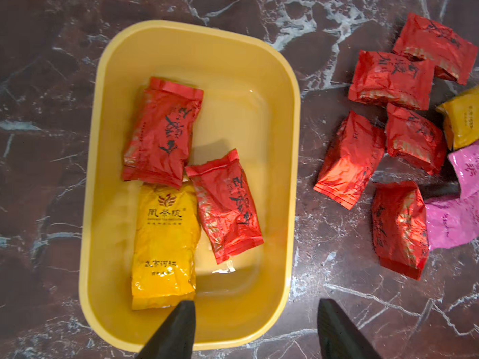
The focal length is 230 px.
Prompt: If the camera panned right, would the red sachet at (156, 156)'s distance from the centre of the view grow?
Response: yes

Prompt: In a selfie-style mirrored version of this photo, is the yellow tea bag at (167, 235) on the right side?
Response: yes

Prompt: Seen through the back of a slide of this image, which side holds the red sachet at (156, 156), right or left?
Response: right

